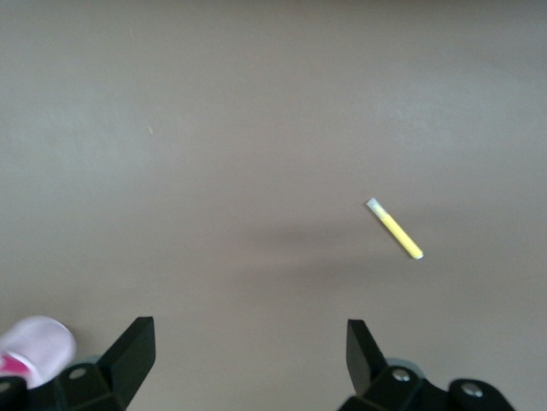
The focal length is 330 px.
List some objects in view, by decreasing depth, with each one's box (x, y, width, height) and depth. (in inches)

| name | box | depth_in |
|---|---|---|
| yellow marker | [366, 198, 58, 61] | 21.5 |
| white pink plastic bottle | [0, 316, 76, 73] | 16.5 |

